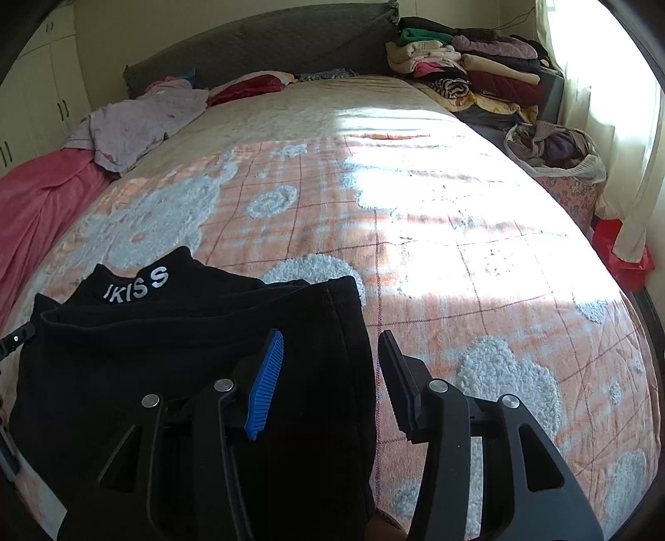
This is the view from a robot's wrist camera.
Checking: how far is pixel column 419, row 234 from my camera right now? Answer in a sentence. From the lens, pixel column 419, row 234 is about 223 mm away.
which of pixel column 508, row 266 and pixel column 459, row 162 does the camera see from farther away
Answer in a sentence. Out of pixel column 508, row 266 and pixel column 459, row 162, the one further from the camera is pixel column 459, row 162.
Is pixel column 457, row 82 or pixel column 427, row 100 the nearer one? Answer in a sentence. From the camera's viewpoint, the closer of pixel column 457, row 82 and pixel column 427, row 100 is pixel column 427, row 100.
